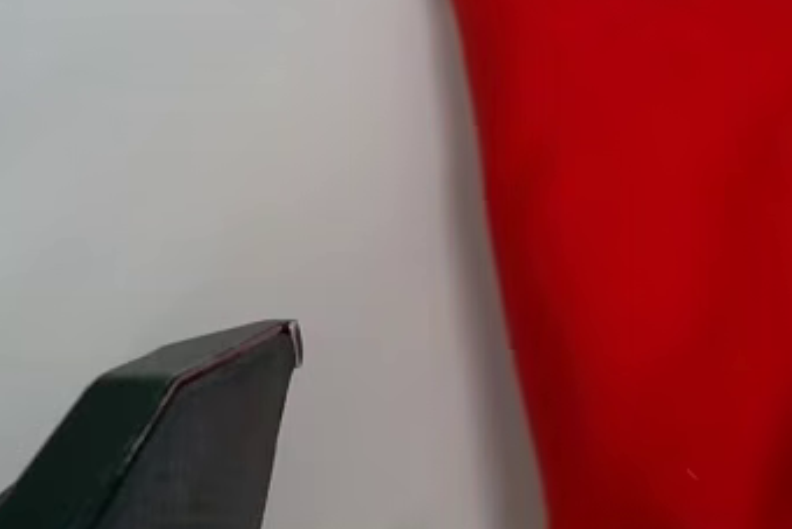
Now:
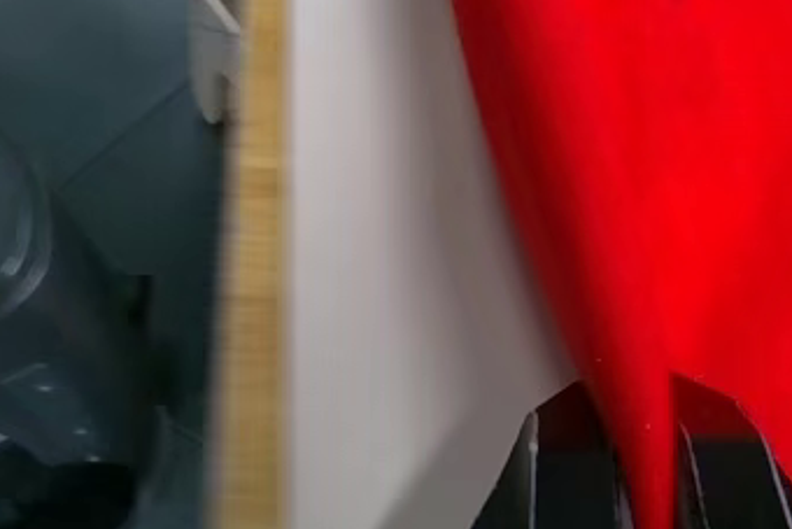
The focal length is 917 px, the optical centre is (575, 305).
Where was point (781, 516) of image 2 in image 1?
on the gripper
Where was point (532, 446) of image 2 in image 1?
on the gripper
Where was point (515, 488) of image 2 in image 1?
on the gripper
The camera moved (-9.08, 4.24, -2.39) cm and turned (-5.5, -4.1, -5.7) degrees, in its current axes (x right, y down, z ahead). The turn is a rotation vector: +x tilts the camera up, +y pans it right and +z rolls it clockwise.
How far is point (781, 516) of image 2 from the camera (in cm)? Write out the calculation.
Same point in image 1: it moves with the camera, so can't triangulate
Estimated depth ~ 6.8 cm
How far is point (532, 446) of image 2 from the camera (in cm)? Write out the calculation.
Same point in image 1: it moves with the camera, so can't triangulate
Estimated depth ~ 7.4 cm
